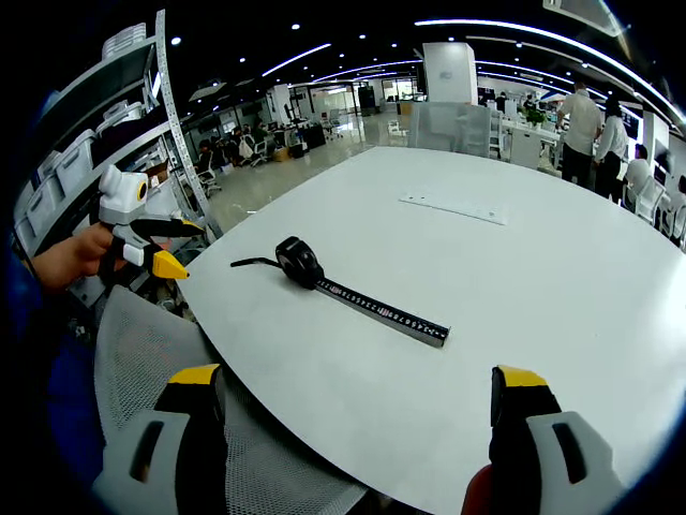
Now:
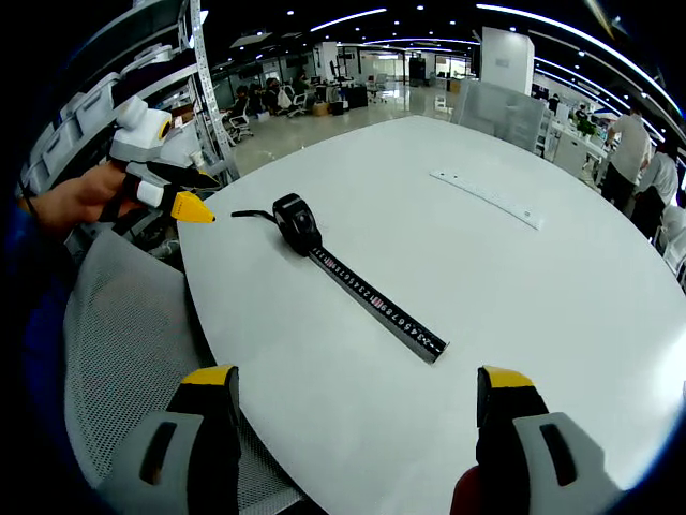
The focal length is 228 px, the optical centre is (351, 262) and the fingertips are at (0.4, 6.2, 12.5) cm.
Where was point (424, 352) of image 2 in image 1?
[432, 340]
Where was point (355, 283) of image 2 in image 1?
[361, 301]
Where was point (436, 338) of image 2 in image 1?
[439, 327]
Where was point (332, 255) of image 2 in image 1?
[336, 283]
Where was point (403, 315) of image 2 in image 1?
[408, 317]
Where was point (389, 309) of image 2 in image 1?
[395, 314]
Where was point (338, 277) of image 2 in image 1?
[345, 299]
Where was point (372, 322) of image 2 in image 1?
[382, 328]
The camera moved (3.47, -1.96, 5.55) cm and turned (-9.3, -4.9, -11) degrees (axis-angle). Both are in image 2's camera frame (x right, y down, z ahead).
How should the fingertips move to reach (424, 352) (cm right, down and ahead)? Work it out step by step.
Match in image 1: (432, 340)
Lens distortion: small
Without the rotation = (432, 340) rotated by (9.3, 4.9, 11) degrees = (437, 318)
Shift in y = 318 - 352 = -34 px
Pixels from centre = 318 - 262 = 56 px
Depth = (focal length * move down - pixels from centre * move ahead) / shift = (228 * (-1.96) - 56 * 5.55) / (-34) = (-446.88 - 310.8) / (-34) = -757.68 / (-34) = 22.3 cm
Right of the camera ~ 7.8 cm
Down from the camera ~ 9.6 cm
Offset = (right, down, depth) - fingertips = (7.8, 9.6, 22.3) - (0.4, 6.2, 12.5) = (7.4, 3.4, 9.8) cm
Is that point where the fingertips would close? no
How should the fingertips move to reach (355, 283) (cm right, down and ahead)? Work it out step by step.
Match in image 1: (361, 301)
Lens distortion: small
Without the rotation = (361, 301) rotated by (9.3, 4.9, 11) degrees = (376, 267)
Shift in x = 376 - 355 = 21 px
Pixels from centre = 376 - 351 = 25 px
Depth = (focal length * move right - pixels from centre * move ahead) / shift = (228 * 3.47 - 25 * 5.55) / 21 = (791.16 - 138.75) / 21 = 652.41 / 21 = 31.1 cm
Right of the camera = (x - centre x) * depth / focal length = (355 - 351) * 31.1 / 228 = 0.5 cm
Down from the camera = (y - centre y) * depth / focal length = (283 - 262) * 31.1 / 228 = 2.9 cm
Offset = (right, down, depth) - fingertips = (0.5, 2.9, 31.1) - (0.4, 6.2, 12.5) = (0.1, -3.3, 18.6) cm
Is that point where the fingertips would close? no
